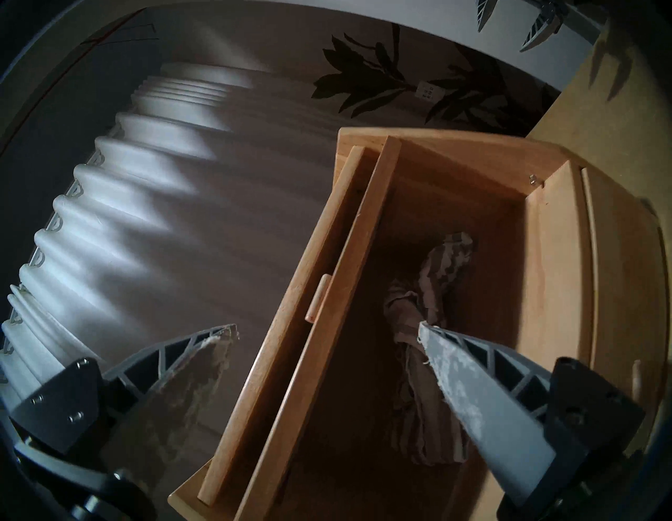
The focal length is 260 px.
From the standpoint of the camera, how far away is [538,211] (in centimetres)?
23.1

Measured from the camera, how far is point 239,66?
1598 millimetres

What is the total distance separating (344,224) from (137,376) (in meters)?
0.226

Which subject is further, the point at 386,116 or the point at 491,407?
the point at 386,116

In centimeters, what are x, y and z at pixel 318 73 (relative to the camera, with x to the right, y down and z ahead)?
(-8.3, -114.7, 146.4)

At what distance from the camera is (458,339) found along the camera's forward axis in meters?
0.085

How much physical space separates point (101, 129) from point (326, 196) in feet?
5.511

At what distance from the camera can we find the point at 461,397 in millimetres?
76

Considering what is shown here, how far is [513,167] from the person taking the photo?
0.769ft

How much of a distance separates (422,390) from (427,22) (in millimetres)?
907

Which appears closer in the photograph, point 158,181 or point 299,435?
point 299,435

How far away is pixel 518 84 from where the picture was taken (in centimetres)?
94.1

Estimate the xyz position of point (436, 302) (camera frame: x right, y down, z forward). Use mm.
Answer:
(130, 54, 309)

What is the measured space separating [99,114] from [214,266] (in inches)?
65.02

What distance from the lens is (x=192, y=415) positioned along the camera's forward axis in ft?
0.240

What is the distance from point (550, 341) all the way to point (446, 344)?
147 mm

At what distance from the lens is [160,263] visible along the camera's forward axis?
3.613 feet

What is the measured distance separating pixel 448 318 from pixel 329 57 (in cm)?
120.2

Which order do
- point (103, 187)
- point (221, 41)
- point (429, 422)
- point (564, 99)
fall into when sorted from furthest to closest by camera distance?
point (221, 41) > point (103, 187) > point (564, 99) > point (429, 422)

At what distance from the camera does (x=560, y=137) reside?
443mm

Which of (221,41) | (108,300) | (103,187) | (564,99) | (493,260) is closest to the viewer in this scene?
(493,260)

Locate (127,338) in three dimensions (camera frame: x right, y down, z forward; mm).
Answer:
(-874, 342, 971)

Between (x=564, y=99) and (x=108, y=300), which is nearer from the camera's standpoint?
(x=564, y=99)
